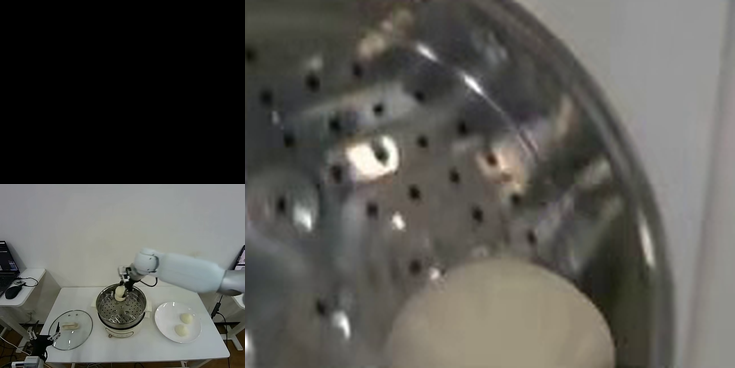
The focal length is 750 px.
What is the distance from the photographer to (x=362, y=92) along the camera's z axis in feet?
1.255

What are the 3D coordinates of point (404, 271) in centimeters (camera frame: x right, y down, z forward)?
(-4.2, 4.3, 36.9)

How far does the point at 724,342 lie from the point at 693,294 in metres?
0.048

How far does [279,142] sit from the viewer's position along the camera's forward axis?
359 mm

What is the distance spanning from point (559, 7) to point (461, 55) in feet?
0.883

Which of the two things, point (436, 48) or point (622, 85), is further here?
point (622, 85)

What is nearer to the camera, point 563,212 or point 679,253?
point 563,212

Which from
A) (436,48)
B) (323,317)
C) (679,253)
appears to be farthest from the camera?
(679,253)

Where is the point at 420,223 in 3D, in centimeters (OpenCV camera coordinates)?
(-3.5, 2.0, 37.7)

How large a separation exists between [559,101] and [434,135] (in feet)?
0.225

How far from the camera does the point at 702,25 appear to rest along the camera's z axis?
693mm

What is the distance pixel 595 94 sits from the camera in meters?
0.358

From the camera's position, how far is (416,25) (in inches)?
14.73

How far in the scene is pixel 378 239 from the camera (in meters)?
0.366

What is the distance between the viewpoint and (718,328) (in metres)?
0.603

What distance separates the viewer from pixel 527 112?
38.7 cm

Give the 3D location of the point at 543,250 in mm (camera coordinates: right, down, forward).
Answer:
(28, 36, 395)

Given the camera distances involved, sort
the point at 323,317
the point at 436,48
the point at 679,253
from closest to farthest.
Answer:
the point at 323,317
the point at 436,48
the point at 679,253

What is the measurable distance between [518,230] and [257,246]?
0.440ft

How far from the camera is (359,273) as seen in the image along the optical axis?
1.177 feet

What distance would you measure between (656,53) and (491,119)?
30.9cm

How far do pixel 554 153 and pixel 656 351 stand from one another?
11.2 centimetres
